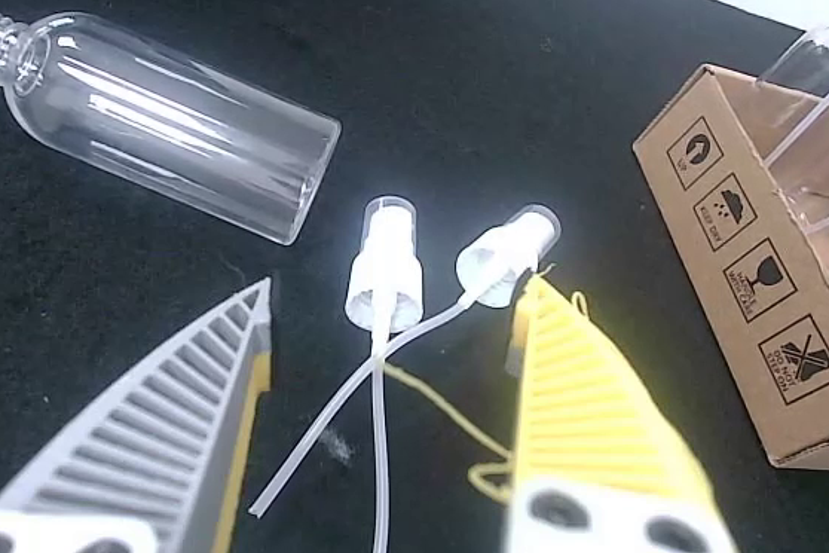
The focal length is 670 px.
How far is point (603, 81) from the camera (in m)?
0.360
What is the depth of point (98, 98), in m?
0.205
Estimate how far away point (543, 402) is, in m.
0.103
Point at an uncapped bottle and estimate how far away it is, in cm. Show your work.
Pixel: (167, 124)
Edge pixels: (110, 173), (165, 47)
Span in pixels = √((165 - 110)² + (173 - 47)²) = 137 px
Physical span ≈ 4.5 cm
Distance = focal length × physical span / span in pixels = 670 × 4.5 / 137 = 22.0 cm
